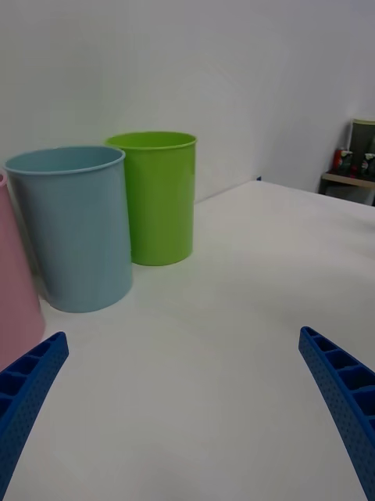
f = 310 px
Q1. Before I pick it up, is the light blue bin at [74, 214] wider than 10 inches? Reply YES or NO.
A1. NO

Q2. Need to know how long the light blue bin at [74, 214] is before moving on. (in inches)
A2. 10.4 inches

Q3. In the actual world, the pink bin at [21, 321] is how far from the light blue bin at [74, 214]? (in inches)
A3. 5.9 inches

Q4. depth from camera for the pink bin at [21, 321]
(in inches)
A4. 15.1 inches

